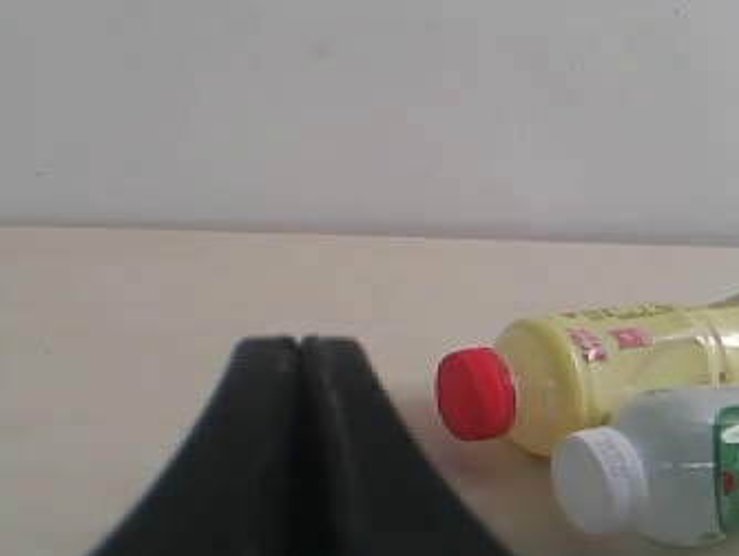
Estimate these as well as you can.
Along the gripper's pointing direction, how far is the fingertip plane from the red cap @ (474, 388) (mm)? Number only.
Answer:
318
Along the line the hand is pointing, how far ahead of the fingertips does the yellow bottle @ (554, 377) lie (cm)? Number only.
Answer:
31.8
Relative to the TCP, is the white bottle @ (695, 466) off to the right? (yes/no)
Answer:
Yes
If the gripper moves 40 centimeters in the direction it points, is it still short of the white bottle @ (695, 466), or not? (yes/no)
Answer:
No
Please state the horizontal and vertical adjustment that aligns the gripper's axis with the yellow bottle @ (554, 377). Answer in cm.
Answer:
right 11.4; down 20.4
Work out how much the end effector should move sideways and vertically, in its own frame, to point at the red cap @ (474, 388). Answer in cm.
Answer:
right 7.8; down 21.0
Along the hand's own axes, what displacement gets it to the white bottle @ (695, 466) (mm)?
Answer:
right 157; down 207; forward 260
